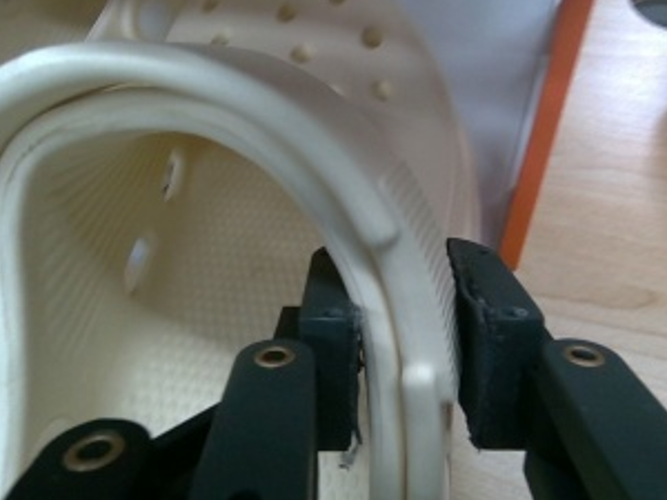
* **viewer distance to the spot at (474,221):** 17.2 cm
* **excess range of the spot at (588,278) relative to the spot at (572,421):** 10.8 cm
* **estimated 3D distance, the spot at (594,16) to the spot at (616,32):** 1.5 cm
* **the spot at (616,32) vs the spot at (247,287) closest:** the spot at (247,287)
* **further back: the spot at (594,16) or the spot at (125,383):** the spot at (594,16)
